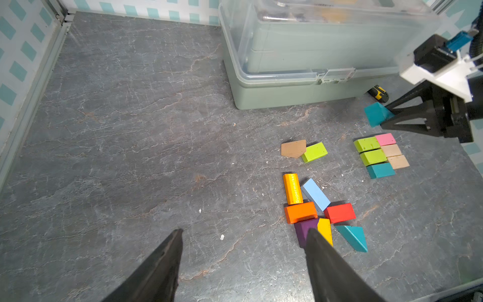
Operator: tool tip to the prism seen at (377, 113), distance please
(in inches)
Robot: 14.6 inches.
